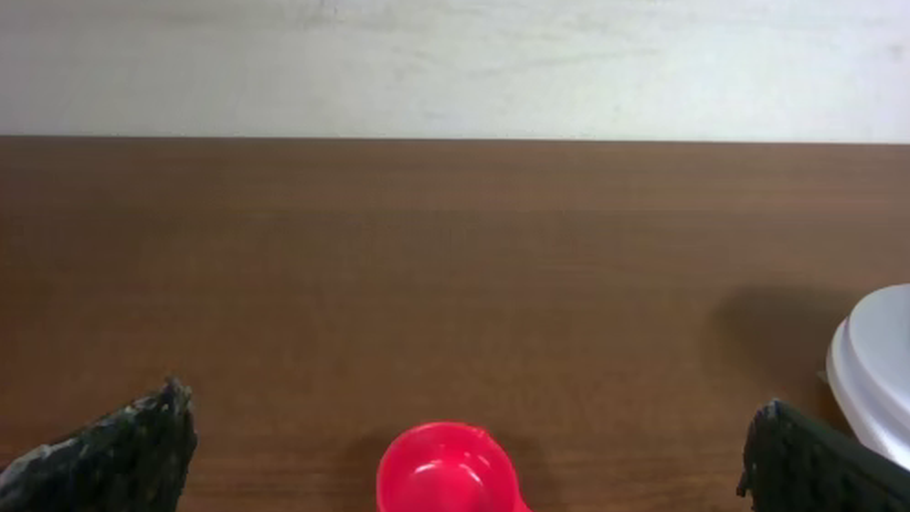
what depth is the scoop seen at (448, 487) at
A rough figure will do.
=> 26 cm.
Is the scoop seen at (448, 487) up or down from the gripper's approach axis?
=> Down.
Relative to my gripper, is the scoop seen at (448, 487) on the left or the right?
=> Left.
